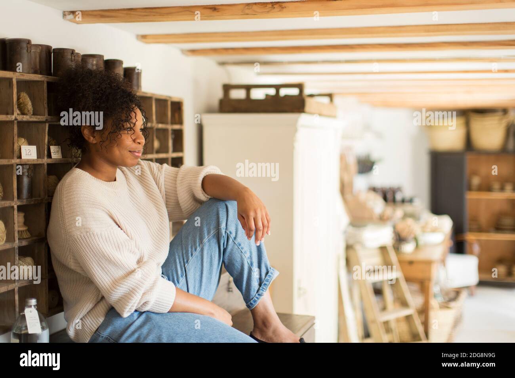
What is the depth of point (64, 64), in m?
1.712
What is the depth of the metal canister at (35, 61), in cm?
163.0
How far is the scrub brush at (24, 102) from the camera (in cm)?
158.9
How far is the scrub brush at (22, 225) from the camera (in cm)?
161.9
